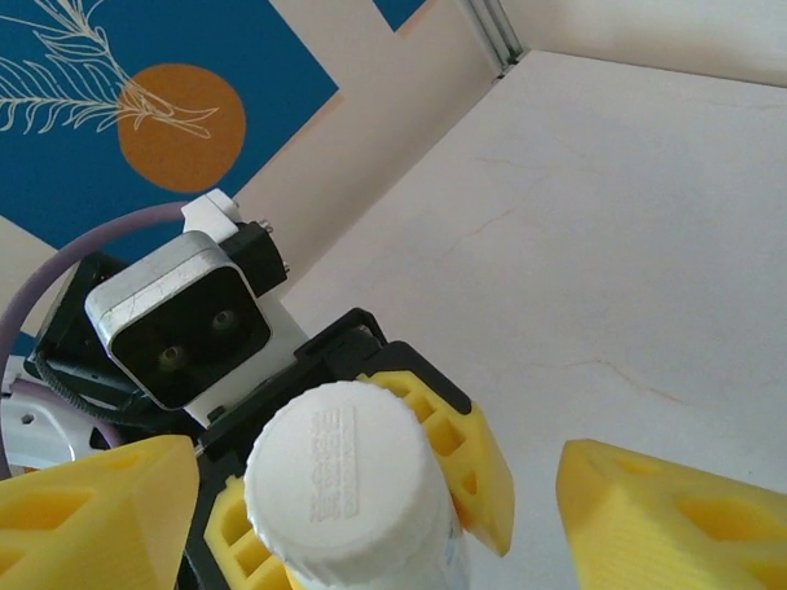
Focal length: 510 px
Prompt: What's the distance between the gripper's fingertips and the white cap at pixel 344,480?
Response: 10 mm

